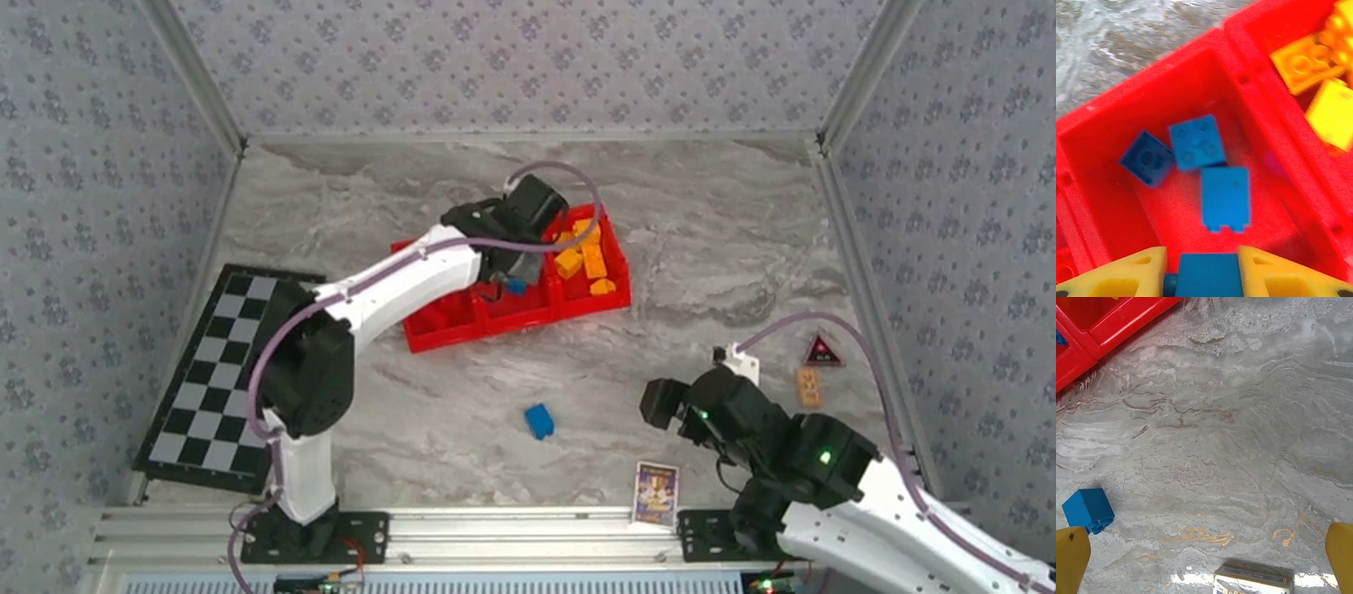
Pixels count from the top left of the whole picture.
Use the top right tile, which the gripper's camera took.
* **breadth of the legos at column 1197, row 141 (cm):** 3.2
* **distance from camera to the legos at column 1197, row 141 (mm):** 182
